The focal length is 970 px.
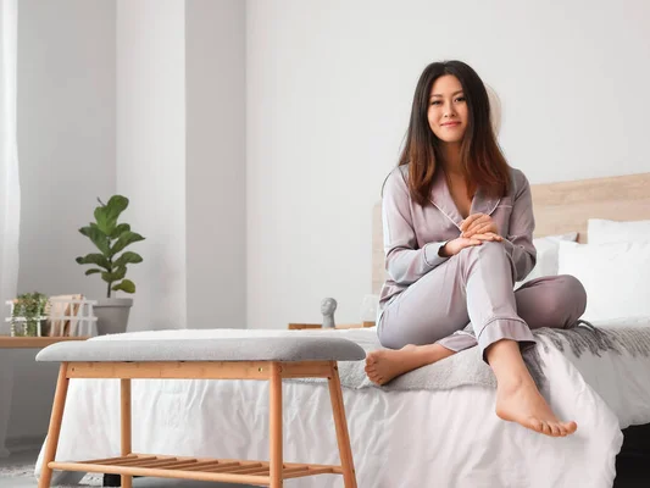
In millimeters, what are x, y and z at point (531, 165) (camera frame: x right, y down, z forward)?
(851, -325, 4015)

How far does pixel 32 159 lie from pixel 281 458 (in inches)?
125

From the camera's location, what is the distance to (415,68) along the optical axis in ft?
14.6

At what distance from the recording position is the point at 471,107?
2.37 metres

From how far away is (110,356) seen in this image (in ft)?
7.06

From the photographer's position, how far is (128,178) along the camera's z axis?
504 cm

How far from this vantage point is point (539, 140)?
3.99 meters

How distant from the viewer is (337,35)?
477cm

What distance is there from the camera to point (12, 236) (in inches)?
173

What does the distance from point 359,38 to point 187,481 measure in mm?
2447

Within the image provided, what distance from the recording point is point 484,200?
2.36m

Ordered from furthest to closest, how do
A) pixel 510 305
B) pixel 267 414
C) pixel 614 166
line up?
pixel 614 166, pixel 267 414, pixel 510 305

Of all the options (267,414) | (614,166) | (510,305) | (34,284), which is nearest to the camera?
(510,305)

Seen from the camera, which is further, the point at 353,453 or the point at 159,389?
the point at 159,389

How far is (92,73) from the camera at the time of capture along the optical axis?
16.4 feet

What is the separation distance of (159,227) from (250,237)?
0.49m

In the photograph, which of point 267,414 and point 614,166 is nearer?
point 267,414

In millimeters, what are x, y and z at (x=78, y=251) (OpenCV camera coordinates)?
(-1226, 39, 4841)

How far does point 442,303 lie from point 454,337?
8 centimetres

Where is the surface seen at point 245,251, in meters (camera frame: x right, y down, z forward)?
(-0.42, 0.04, 5.11)

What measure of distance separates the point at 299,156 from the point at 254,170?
0.32m

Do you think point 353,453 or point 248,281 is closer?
point 353,453

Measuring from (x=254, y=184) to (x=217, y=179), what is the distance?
0.70 ft
